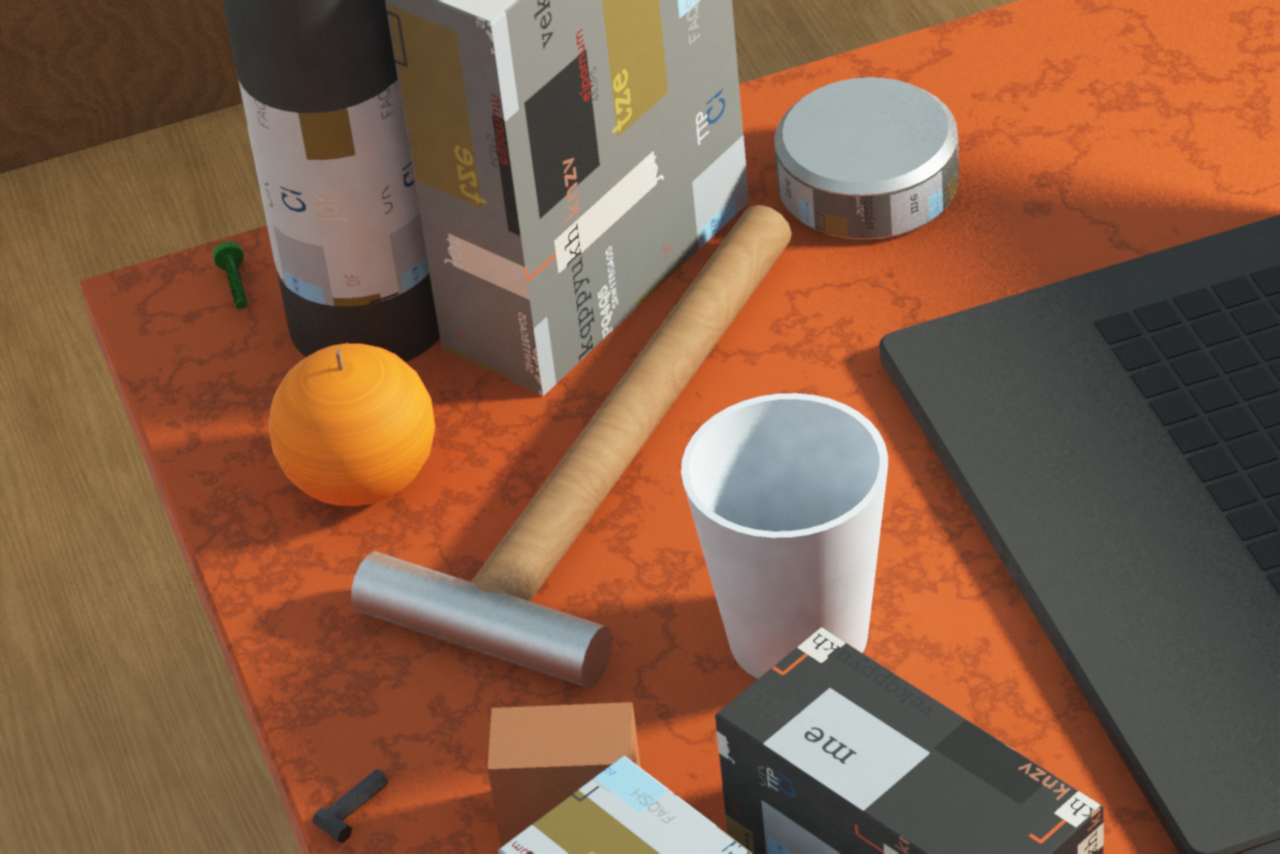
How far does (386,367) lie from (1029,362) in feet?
0.928

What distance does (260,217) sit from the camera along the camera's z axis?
127.60 inches

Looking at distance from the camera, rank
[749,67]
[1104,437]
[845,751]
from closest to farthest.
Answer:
[845,751] → [1104,437] → [749,67]

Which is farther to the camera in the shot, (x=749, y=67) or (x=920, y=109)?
(x=749, y=67)

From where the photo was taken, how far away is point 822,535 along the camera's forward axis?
4.780 ft

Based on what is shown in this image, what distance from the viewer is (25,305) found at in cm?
318.2

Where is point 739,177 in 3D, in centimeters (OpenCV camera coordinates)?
(4.6, -11.6, 174.0)

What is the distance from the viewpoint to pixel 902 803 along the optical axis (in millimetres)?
1377

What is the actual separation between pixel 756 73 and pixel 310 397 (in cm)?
178.0

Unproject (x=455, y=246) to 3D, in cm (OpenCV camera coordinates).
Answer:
(-8.1, -7.9, 164.2)

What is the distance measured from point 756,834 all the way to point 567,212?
31.9cm

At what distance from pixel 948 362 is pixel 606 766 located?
0.973 ft

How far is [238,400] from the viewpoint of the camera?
5.532 ft

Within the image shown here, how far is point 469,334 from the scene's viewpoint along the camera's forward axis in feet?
5.502

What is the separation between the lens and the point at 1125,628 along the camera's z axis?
1.523 m

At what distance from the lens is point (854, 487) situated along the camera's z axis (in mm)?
1520

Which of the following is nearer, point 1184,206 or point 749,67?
point 1184,206

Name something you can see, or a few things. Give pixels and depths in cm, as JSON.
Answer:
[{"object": "can", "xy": [867, 158], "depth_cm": 171.8}, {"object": "hex key", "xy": [348, 806], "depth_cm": 149.6}]
